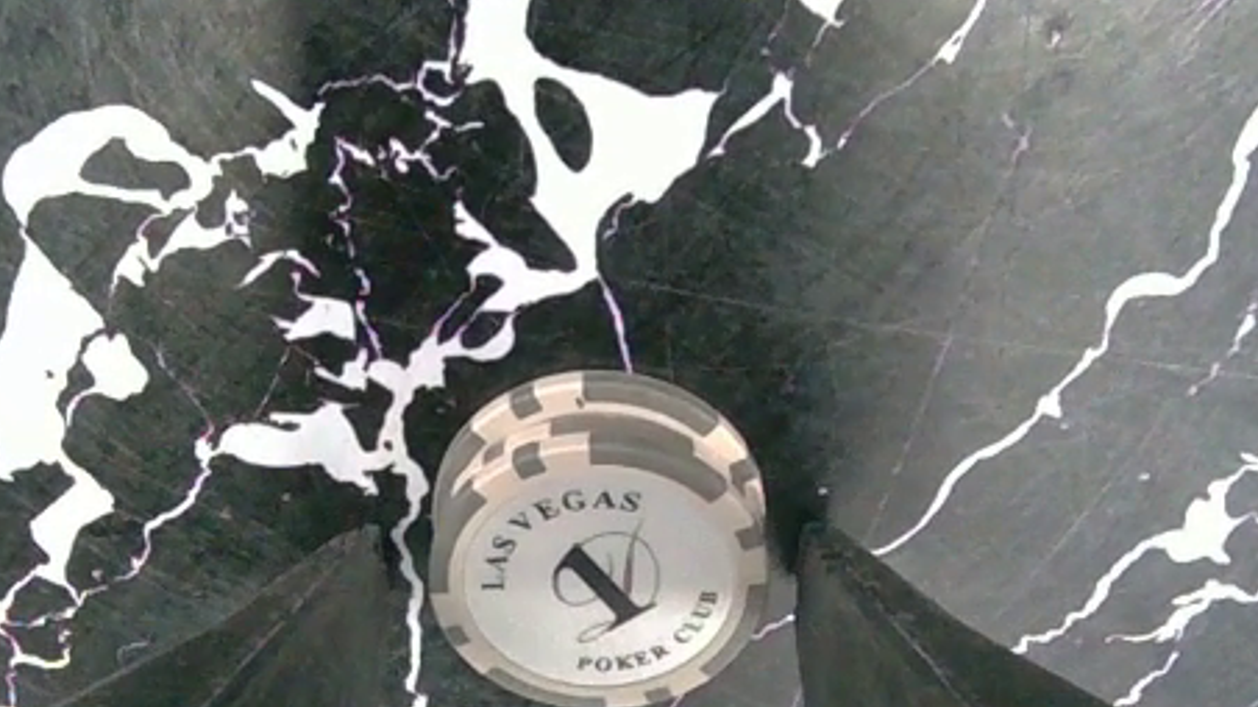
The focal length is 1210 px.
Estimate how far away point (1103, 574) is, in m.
0.152
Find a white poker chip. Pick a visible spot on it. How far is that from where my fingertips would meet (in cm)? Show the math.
Where the fingertips would meet: pixel (587, 548), depth ~ 14.9 cm
White poker chip: pixel (596, 560), depth ~ 13.0 cm
Ahead = object depth - fingertip depth = 13.0 - 14.9 = -1.9 cm
Right of the fingertips ~ 0.1 cm
Down from the fingertips ~ -0.1 cm
Total distance = sqrt(ahead**2 + right**2 + down**2) = sqrt((-1.9)**2 + 0.1**2 + (-0.1)**2) = 1.9 cm
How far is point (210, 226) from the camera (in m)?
0.129
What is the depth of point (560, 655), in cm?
13.5
